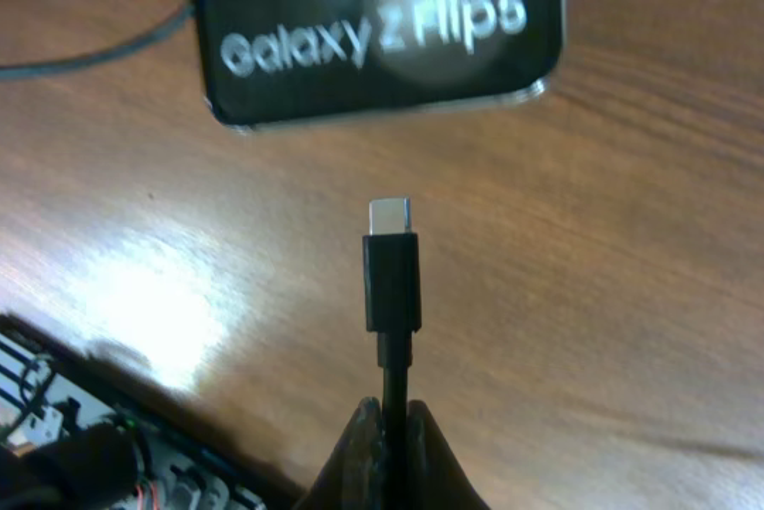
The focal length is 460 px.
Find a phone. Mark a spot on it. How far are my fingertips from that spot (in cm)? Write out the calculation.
Where the fingertips would meet: at (398, 422), depth ~ 9.5 cm
Phone: at (307, 58), depth ~ 8.7 cm
Ahead = object depth - fingertip depth = 8.7 - 9.5 = -0.8 cm
Right of the fingertips ~ -1.7 cm
Down from the fingertips ~ -7.2 cm
Straight-line distance = sqrt(ahead**2 + right**2 + down**2) = sqrt((-0.8)**2 + (-1.7)**2 + (-7.2)**2) = 7.4 cm
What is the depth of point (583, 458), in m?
0.284
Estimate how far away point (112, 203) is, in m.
0.391
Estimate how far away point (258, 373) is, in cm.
35.2
